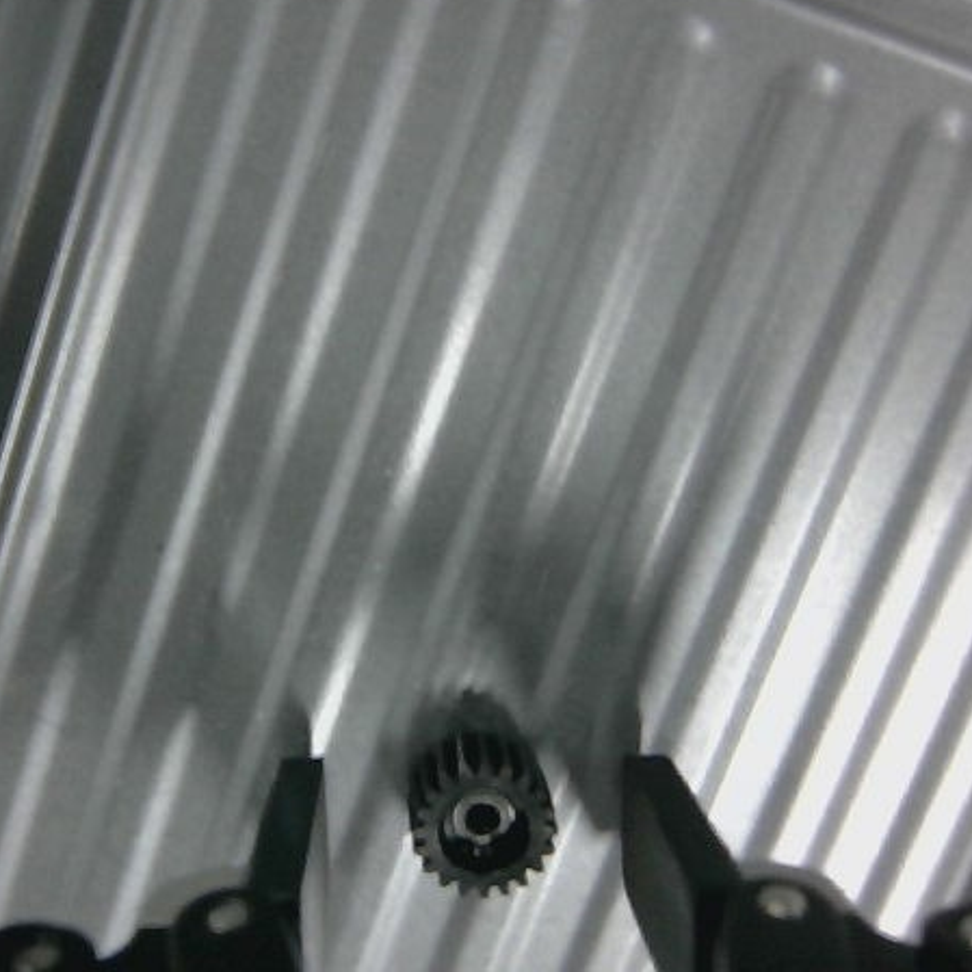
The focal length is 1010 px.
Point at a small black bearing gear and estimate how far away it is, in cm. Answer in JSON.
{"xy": [483, 821], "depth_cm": 15.2}
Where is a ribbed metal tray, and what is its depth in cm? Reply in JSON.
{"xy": [563, 323], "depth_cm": 14.6}
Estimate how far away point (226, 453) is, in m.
0.15
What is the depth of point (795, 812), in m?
0.16
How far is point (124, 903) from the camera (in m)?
0.16
